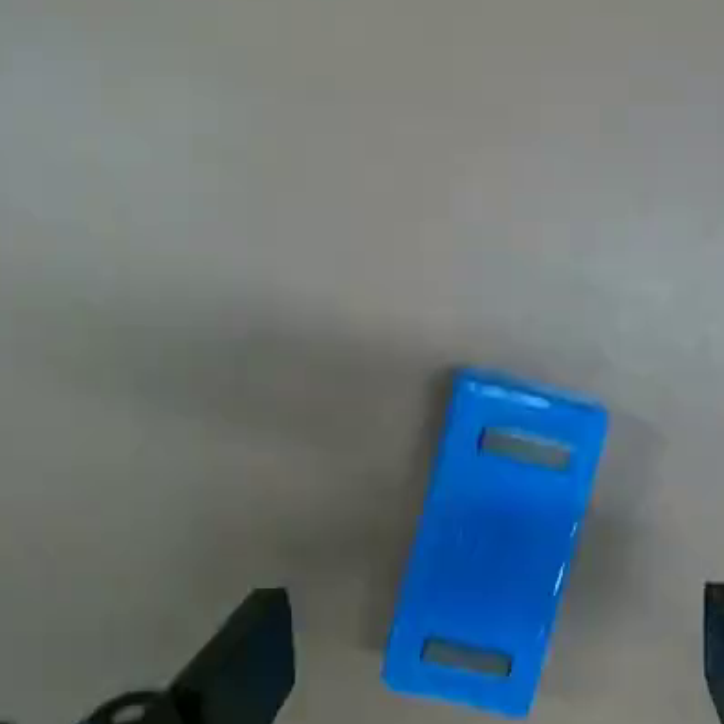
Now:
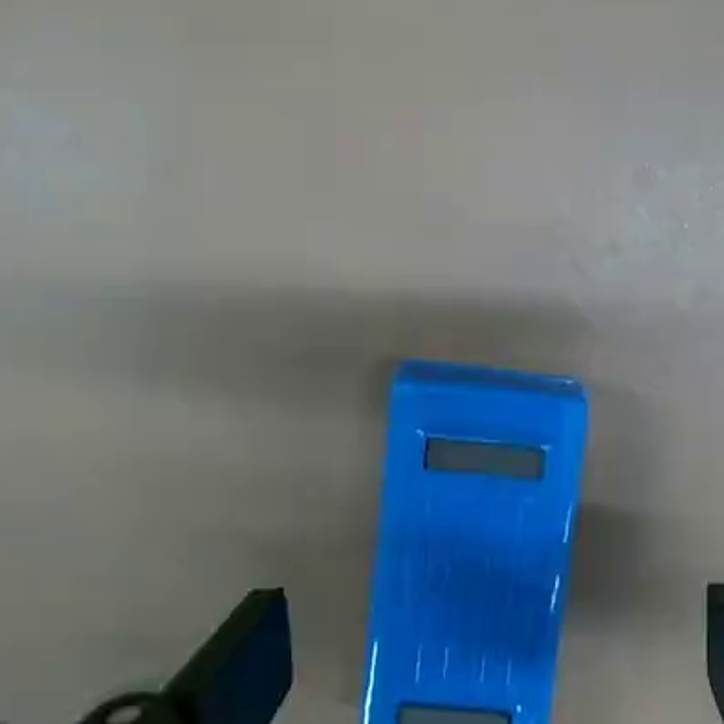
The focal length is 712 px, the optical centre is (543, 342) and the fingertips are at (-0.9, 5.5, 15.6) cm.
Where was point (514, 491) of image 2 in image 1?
[543, 480]
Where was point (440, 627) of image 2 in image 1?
[466, 582]
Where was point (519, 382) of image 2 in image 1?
[553, 396]
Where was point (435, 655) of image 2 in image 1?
[458, 604]
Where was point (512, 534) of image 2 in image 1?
[535, 514]
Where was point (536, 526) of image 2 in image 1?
[556, 510]
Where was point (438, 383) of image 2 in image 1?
[498, 386]
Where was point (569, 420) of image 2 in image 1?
[592, 430]
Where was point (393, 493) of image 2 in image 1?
[444, 471]
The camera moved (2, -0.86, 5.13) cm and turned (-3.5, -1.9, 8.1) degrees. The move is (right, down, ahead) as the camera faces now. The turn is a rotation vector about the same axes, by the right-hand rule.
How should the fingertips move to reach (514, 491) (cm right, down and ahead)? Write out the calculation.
Match in image 1: (543, 480)
Lens distortion: small
With the camera's turn undone = (543, 480) rotated by (3.5, 1.9, -8.1) degrees = (583, 433)
Disparity in x = 583 - 514 = 69 px
Pixels from centre = 583 - 543 = 40 px
Depth = (focal length * move right - pixels from centre * move ahead) / disparity = (712 * 2 - 40 * 5.13) / 69 = (1424 - 205.2) / 69 = 1218.8 / 69 = 17.7 cm
Right of the camera = (x - centre x) * depth / focal length = (514 - 543) * 17.7 / 712 = -0.7 cm
Down from the camera = (y - centre y) * depth / focal length = (491 - 342) * 17.7 / 712 = 3.7 cm
From the fingertips = (right, down, depth) - fingertips = (-0.7, 3.7, 17.7) - (-0.9, 5.5, 15.6) = (0.2, -1.8, 2.1) cm
Is that point where the fingertips would close? no
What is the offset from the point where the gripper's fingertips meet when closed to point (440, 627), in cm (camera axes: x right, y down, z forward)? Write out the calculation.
Match in image 1: (466, 582)
Lens distortion: small
With the camera's turn undone = (466, 582) rotated by (3.5, 1.9, -8.1) degrees = (522, 541)
Disparity in y = 541 - 627 = -86 px
Pixels from centre = 541 - 342 = 199 px
Depth = (focal length * move down - pixels from centre * move ahead) / disparity = (712 * (-0.86) - 199 * 5.13) / (-86) = (-612.32 - 1020.87) / (-86) = -1633.19 / (-86) = 19.0 cm
Right of the camera = (x - centre x) * depth / focal length = (440 - 543) * 19.0 / 712 = -2.7 cm
Down from the camera = (y - centre y) * depth / focal length = (627 - 342) * 19.0 / 712 = 7.6 cm
From the fingertips = (right, down, depth) - fingertips = (-2.7, 7.6, 19.0) - (-0.9, 5.5, 15.6) = (-1.8, 2.1, 3.4) cm
Is that point where the fingertips would close? no
